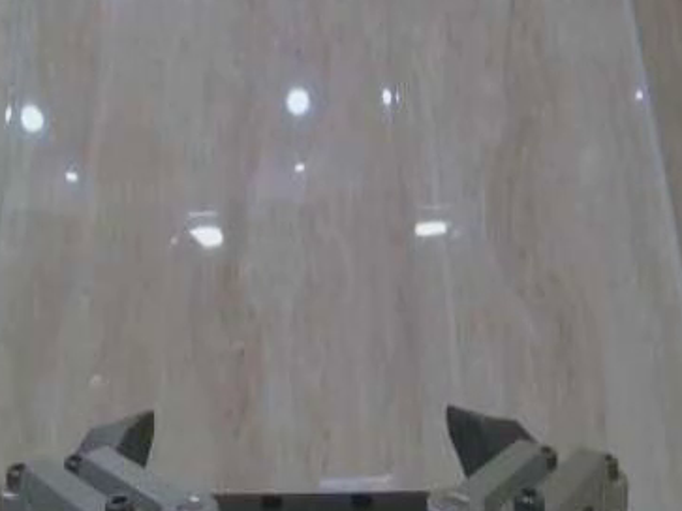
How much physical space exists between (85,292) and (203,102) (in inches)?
7.75

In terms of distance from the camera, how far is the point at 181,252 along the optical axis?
0.605 meters

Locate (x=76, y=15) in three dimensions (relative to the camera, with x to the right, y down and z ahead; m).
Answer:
(-0.310, -0.211, 0.683)

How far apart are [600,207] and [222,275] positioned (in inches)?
14.85

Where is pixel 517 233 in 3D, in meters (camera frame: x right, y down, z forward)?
(0.173, -0.017, 0.620)

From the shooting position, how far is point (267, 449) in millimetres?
561

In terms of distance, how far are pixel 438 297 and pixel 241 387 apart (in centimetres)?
20.0

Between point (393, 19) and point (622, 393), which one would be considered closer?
point (622, 393)

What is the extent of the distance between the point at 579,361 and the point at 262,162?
340 mm

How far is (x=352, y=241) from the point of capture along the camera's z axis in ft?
2.009

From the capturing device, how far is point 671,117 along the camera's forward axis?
0.629m

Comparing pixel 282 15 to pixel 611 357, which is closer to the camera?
pixel 611 357

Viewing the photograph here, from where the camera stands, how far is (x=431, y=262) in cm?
61.0

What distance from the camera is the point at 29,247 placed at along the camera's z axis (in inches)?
23.80

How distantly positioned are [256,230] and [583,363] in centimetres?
32.4

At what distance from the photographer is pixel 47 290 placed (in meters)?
0.593

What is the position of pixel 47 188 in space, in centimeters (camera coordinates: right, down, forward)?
(-31.3, -5.4, 62.3)

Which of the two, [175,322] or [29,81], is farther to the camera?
[29,81]

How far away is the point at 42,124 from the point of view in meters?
0.644

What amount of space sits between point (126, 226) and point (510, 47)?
43.2 cm

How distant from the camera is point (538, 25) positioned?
0.680m
